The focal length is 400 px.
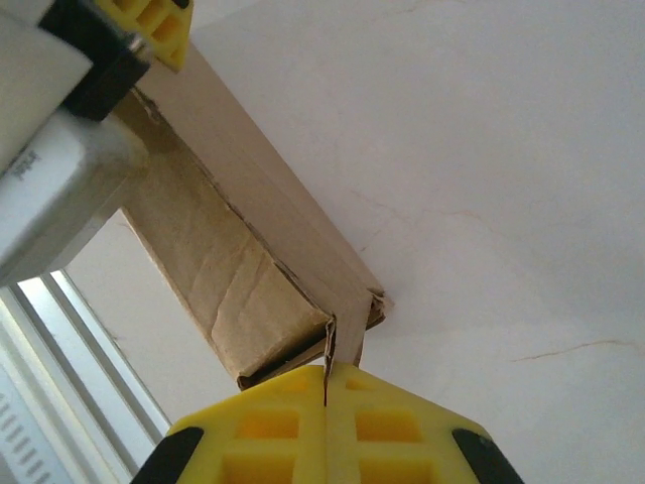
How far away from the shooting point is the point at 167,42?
14.2 centimetres

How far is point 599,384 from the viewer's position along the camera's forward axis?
0.245 m

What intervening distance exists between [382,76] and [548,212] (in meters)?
0.154

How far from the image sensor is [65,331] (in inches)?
12.63

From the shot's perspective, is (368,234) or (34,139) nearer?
(34,139)

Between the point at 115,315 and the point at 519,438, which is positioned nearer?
the point at 519,438

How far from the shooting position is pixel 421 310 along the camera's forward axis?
0.890 feet

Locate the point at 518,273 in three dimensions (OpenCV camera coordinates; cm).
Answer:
(13.2, 2.1, 26.2)

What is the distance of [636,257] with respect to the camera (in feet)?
0.820

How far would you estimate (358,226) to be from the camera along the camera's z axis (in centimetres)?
28.7

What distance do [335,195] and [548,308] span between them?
16.3cm

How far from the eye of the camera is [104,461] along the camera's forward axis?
0.298 meters

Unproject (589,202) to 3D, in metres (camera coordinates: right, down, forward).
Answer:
(0.178, -0.026, 0.260)

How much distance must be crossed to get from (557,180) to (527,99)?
62 mm

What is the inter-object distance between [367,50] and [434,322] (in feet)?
0.686

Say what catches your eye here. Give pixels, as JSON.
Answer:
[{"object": "box", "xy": [233, 273]}]

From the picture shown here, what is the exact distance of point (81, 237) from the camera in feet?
0.277

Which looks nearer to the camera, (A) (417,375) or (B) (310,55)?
(A) (417,375)
